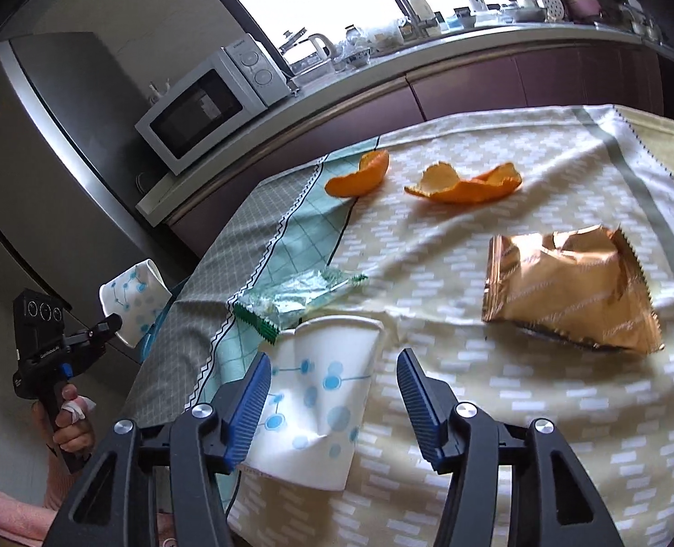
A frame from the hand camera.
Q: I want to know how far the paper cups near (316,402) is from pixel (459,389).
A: 7.6 cm
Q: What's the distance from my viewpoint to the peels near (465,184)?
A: 19.2 cm
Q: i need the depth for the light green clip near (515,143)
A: not visible
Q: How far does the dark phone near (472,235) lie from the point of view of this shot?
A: not found
